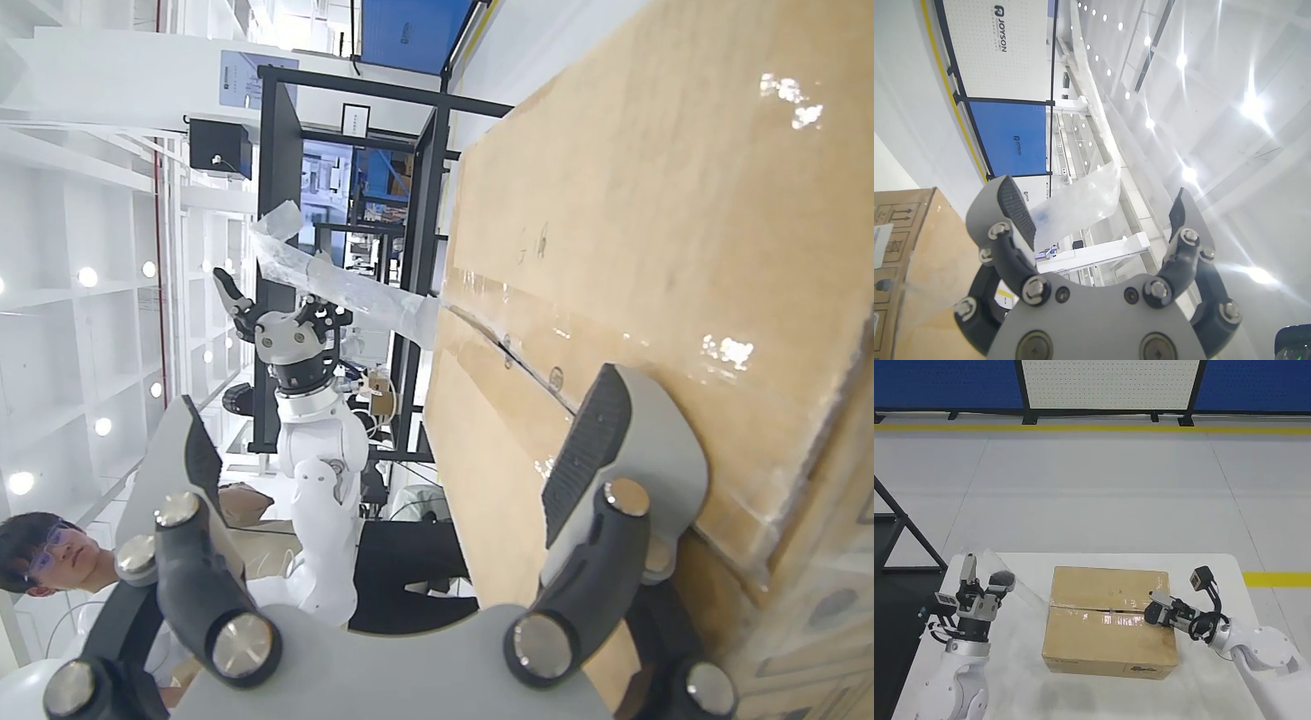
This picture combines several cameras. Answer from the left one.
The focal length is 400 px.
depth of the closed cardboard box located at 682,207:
9.5 cm
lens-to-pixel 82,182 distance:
347.3 cm
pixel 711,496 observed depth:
8.3 cm
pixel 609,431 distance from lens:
8.8 cm
